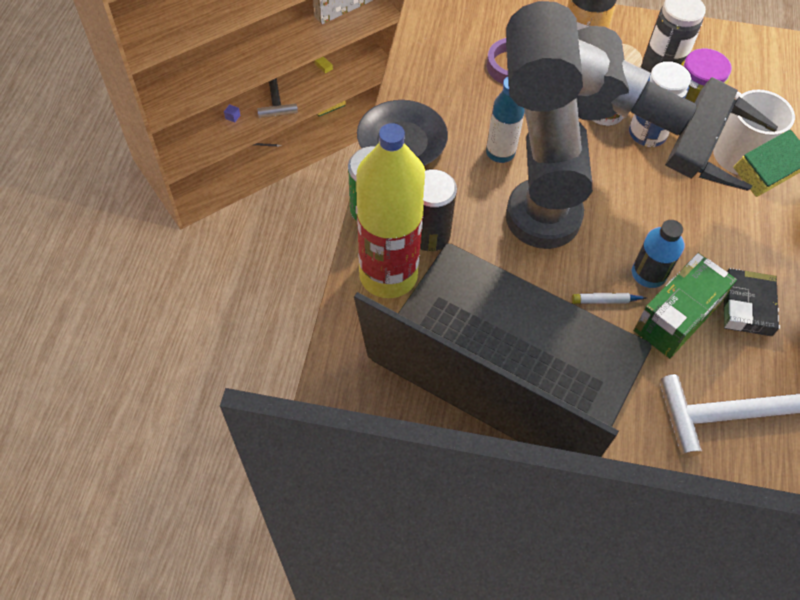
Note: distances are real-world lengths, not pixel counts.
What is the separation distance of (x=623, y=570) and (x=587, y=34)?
0.726m

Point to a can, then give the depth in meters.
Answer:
(437, 210), 1.208 meters

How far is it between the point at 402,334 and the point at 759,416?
1.705 feet

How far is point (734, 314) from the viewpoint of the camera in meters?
1.229

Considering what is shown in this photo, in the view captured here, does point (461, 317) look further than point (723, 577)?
Yes

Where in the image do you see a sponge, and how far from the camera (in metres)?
[770,163], 1.175 metres

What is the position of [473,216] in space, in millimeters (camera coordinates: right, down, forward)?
(116, -131, 1338)

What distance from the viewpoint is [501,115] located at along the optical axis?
1305 millimetres

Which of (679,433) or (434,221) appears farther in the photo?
(434,221)

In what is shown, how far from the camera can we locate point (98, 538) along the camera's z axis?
6.571 ft

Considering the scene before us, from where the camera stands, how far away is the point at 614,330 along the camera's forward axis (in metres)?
1.226

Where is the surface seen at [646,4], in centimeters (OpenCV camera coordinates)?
(86.7, -103.9, 299.5)

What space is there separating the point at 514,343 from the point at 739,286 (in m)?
0.349

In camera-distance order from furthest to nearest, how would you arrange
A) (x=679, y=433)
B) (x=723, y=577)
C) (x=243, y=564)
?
1. (x=243, y=564)
2. (x=679, y=433)
3. (x=723, y=577)

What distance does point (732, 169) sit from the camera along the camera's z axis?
1391 mm

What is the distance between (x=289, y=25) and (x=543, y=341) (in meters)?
1.450

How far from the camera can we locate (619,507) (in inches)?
33.96

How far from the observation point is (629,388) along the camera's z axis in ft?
3.871

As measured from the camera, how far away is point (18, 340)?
2263 mm
